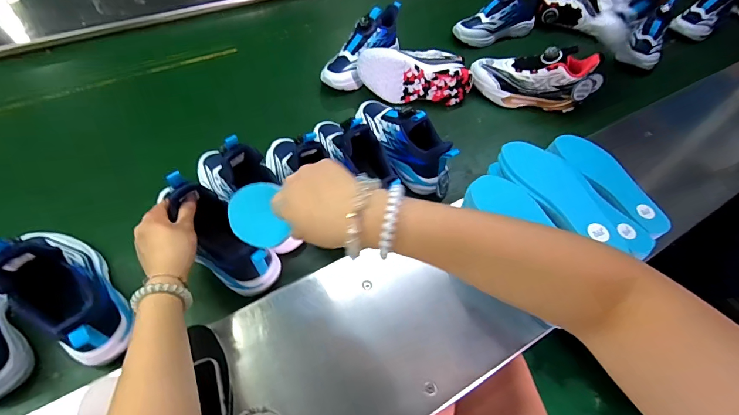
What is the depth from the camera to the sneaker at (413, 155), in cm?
66.4
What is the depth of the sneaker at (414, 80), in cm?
78.4
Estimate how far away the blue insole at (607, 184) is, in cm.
61.5
